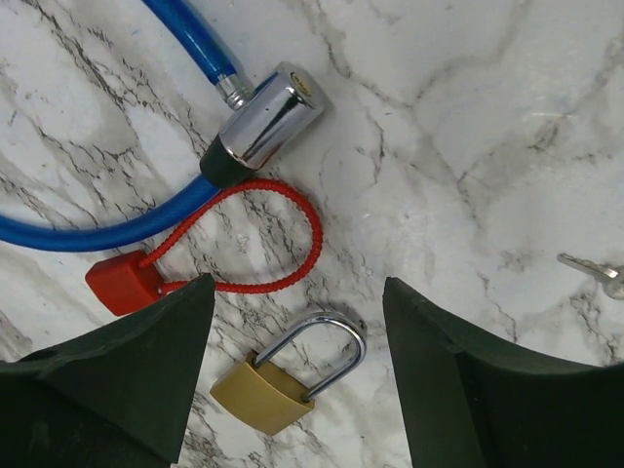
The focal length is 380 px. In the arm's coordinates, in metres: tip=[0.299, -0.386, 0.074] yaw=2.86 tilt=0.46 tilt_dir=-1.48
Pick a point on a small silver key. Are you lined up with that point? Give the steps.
Small silver key: pixel (607, 275)
Where the gripper would land: (318, 235)
Error right in the picture ≈ 0.143 m
Error up in the picture ≈ -0.015 m
Picture right, in the arm's axes = (cos(yaw), sin(yaw)) = (cos(2.86), sin(2.86)) = (-0.961, 0.278)
Picture up, in the arm's axes = (-sin(yaw), cos(yaw)) = (-0.278, -0.961)
Move = error right × picture right + error up × picture up = 0.143 × (-0.961, 0.278) + (-0.015) × (-0.278, -0.961) = (-0.133, 0.054) m
New position = tip + move = (0.299, -0.386) + (-0.133, 0.054) = (0.166, -0.332) m
Distance to move = √((-0.133)² + 0.054²) = 0.144 m
Lined up (within 0.02 m)? 0.144 ≥ 0.02, so no
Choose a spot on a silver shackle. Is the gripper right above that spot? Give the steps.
Silver shackle: pixel (334, 319)
Where the gripper would land: (318, 235)
Error right in the picture ≈ 0.009 m
Error up in the picture ≈ -0.054 m
Picture right, in the arm's axes = (cos(yaw), sin(yaw)) = (cos(2.86), sin(2.86)) = (-0.961, 0.278)
Picture up, in the arm's axes = (-sin(yaw), cos(yaw)) = (-0.278, -0.961)
Move = error right × picture right + error up × picture up = 0.009 × (-0.961, 0.278) + (-0.054) × (-0.278, -0.961) = (0.006, 0.054) m
New position = tip + move = (0.299, -0.386) + (0.006, 0.054) = (0.305, -0.332) m
Distance to move = √(0.006² + 0.054²) = 0.054 m
Lined up (within 0.02 m)? 0.054 ≥ 0.02, so no
